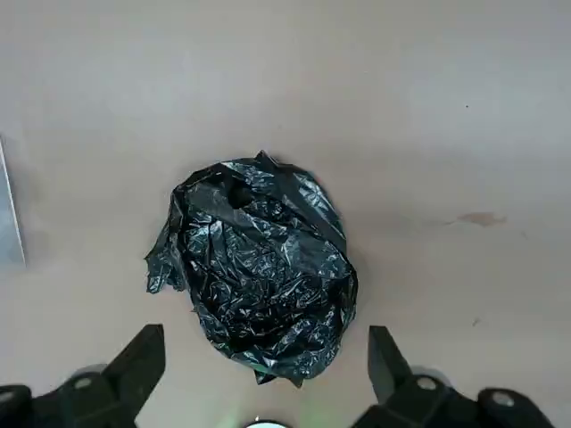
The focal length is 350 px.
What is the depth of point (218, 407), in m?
0.705
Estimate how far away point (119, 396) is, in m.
0.104
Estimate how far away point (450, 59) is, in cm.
52.8
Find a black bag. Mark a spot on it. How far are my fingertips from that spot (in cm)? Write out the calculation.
Where the fingertips would meet: pixel (268, 331), depth ≈ 15.6 cm
Black bag: pixel (252, 253), depth ≈ 60.7 cm
Ahead = object depth − fingertip depth = 60.7 − 15.6 = 45.1 cm
Right of the fingertips ≈ -5.1 cm
Down from the fingertips ≈ 1.0 cm
Distance = √(ahead² + right² + down²) = √(45.1² + (-5.1)² + 1.0²) = 45.4 cm
